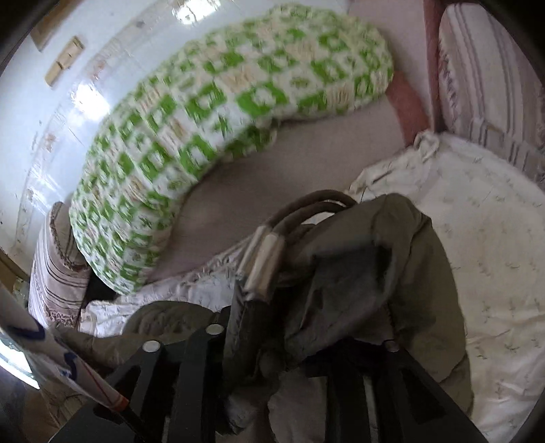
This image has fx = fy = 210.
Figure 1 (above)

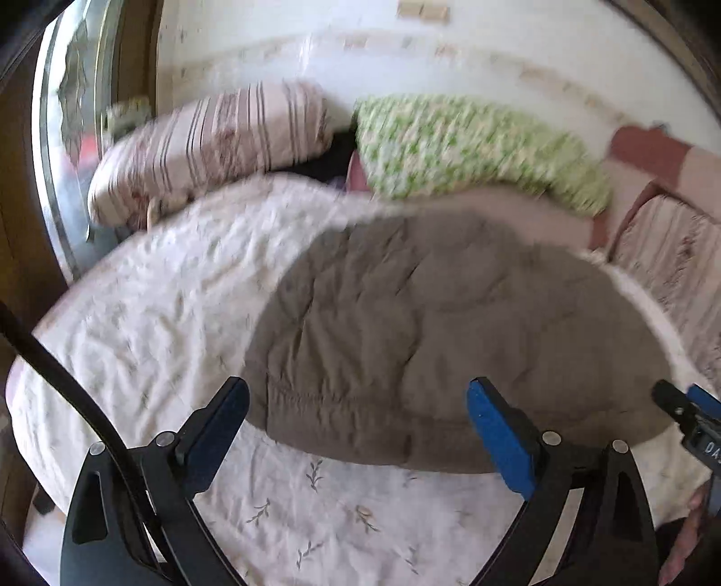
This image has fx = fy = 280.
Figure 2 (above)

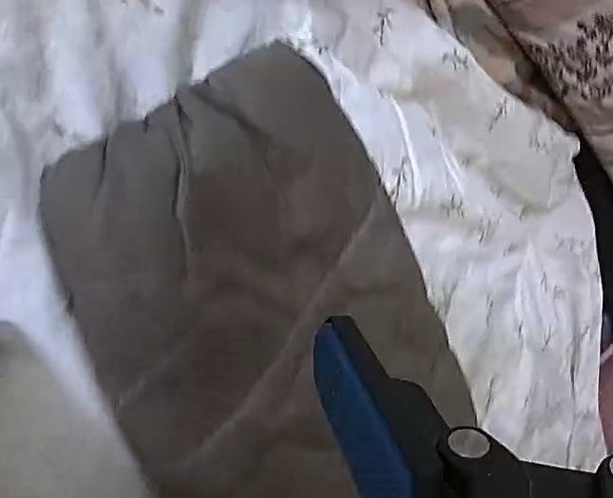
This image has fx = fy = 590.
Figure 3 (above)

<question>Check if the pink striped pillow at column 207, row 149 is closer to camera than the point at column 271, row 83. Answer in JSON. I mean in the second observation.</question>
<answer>{"answer": true}</answer>
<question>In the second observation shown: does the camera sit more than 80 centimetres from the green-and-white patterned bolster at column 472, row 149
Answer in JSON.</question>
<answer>{"answer": false}</answer>
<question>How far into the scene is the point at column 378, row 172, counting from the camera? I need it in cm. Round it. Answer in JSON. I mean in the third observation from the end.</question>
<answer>{"answer_cm": 31}</answer>
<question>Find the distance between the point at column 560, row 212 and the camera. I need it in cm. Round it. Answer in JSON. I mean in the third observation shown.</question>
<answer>{"answer_cm": 44}</answer>
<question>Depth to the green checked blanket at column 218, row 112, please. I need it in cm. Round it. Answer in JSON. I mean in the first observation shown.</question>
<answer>{"answer_cm": 18}</answer>
